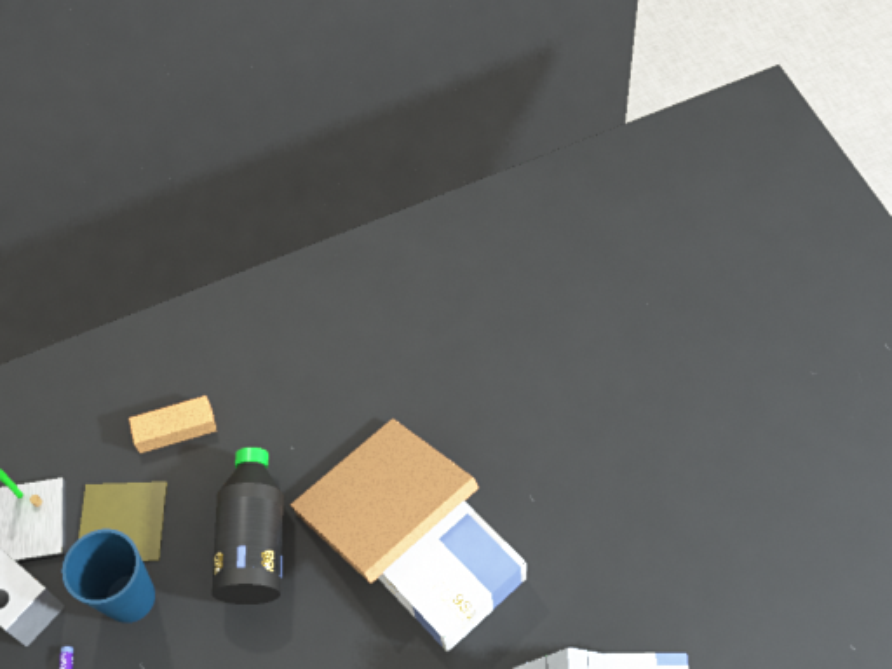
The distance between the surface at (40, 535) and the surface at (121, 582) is 0.093 m.
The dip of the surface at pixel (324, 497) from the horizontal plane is 25°.
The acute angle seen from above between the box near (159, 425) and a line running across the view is 17°.
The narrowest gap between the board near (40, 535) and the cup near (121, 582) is 0.054 m.
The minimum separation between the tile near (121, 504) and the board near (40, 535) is 0.012 m.
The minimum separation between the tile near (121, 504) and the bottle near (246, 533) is 0.062 m.
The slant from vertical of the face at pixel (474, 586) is 90°.
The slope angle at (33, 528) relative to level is 0°.
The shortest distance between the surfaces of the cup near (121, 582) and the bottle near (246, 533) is 0.056 m.
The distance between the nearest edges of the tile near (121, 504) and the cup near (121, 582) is 0.011 m.
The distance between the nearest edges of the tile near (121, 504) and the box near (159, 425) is 0.031 m.
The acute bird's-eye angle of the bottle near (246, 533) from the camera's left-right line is 88°.
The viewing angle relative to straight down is 29°.
